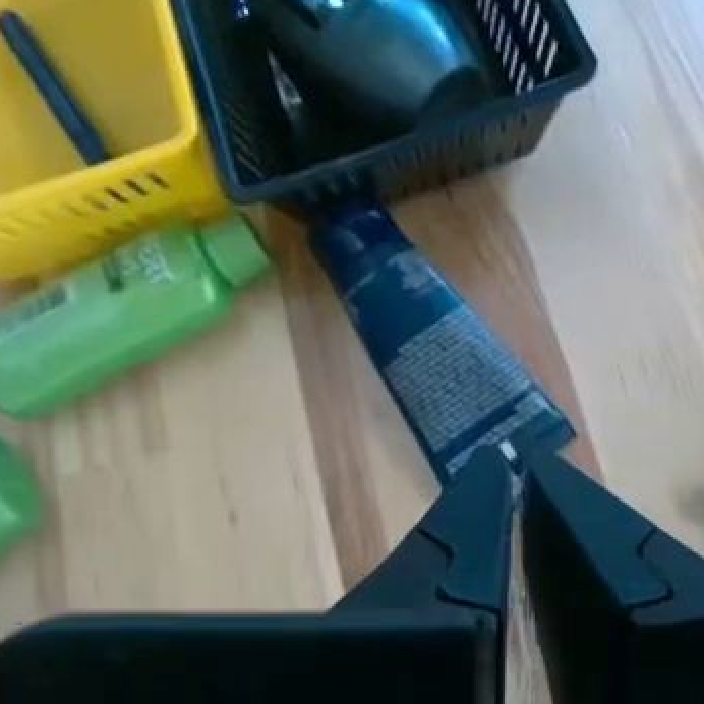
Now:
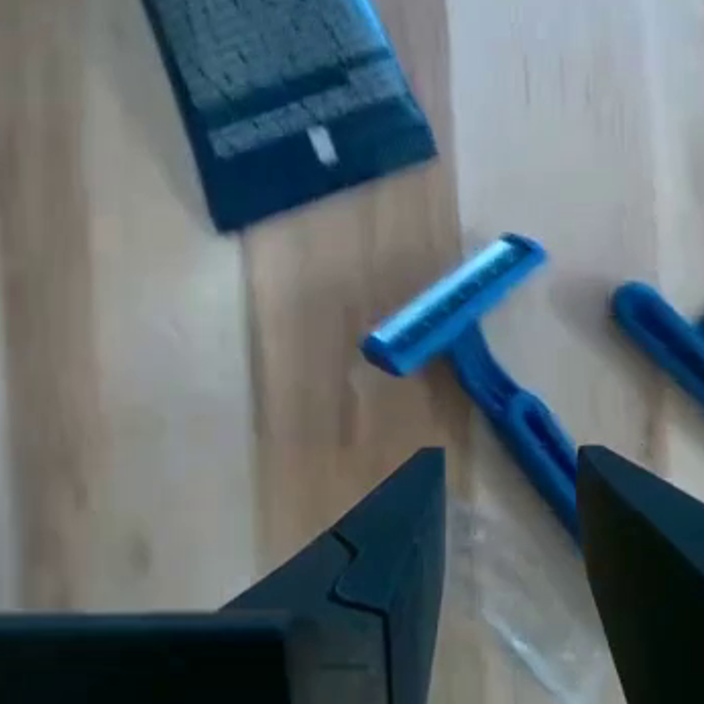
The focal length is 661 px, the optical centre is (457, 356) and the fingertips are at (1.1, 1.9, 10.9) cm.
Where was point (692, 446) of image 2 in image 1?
out of view
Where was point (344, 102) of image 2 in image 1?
[516, 423]
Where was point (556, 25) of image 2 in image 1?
[630, 335]
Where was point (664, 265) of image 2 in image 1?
out of view
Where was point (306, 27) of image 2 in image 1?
[485, 390]
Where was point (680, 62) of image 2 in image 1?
out of view
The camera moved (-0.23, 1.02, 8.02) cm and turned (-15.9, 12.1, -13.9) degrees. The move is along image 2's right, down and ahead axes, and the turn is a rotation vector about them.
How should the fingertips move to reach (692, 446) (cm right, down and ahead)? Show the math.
Match in image 1: out of view, so can't triangulate
Estimated depth ≈ 14.5 cm
Right of the camera = (x − centre x) × depth / focal length = (692 − 457) × 14.5 / 661 = 5.2 cm
Down from the camera = (y − centre y) × depth / focal length = (446 − 356) × 14.5 / 661 = 2.0 cm
Offset = (right, down, depth) − fingertips = (5.2, 2.0, 14.5) − (1.1, 1.9, 10.9) = (4.1, 0.1, 3.6) cm
Would the fingertips close on that exact spot? no
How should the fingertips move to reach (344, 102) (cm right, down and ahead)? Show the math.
Match in image 1: (516, 423)
Lens distortion: small
Corrected for the turn = (516, 423) rotated by (15.9, -12.1, 13.9) degrees = (381, 234)
Disparity in y = 234 − 102 = 132 px
Pixels from centre = 234 − 356 = -122 px
Depth = (focal length × move down − pixels from centre × move ahead) / disparity = (661 × 1.02 − (-122) × 8.02) / 132 = (674.22 − (-978.44)) / 132 = 1652.66 / 132 = 12.5 cm
Right of the camera = (x − centre x) × depth / focal length = (344 − 457) × 12.5 / 661 = -2.1 cm
Down from the camera = (y − centre y) × depth / focal length = (102 − 356) × 12.5 / 661 = -4.8 cm
Offset = (right, down, depth) − fingertips = (-2.1, -4.8, 12.5) − (1.1, 1.9, 10.9) = (-3.2, -6.7, 1.6) cm
Would the fingertips close on that exact spot? no
